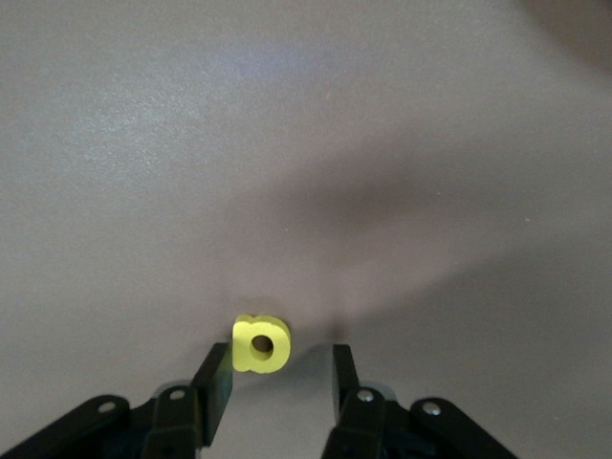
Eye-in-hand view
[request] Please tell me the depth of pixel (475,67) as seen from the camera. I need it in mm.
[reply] Approximately 142 millimetres.
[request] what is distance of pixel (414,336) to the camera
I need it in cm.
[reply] The depth is 16.4 centimetres.
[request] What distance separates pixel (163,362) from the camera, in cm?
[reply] Around 17.0 centimetres.
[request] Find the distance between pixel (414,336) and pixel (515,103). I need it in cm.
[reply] My estimate is 10.5 centimetres.
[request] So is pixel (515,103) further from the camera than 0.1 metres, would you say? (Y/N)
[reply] Y
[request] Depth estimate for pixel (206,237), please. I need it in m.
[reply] Estimated at 0.158 metres.
